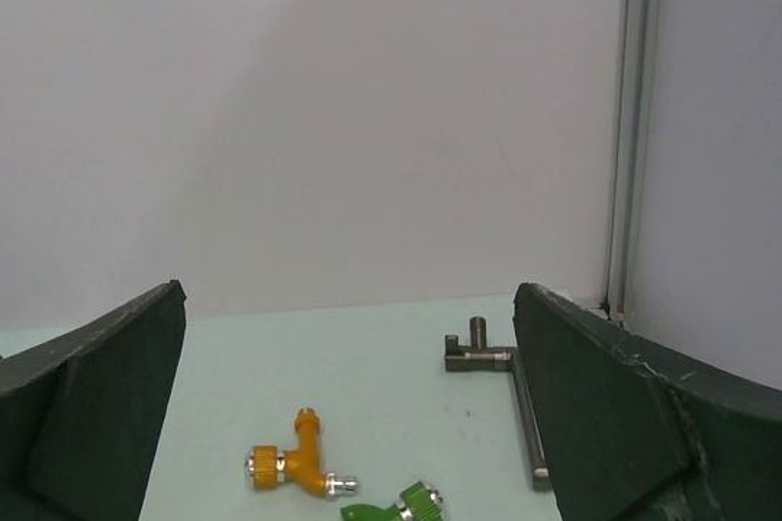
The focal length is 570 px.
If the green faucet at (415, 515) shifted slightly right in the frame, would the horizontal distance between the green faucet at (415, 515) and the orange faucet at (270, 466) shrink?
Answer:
No.
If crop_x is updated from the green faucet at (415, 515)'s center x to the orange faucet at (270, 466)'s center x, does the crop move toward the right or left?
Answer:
Left.
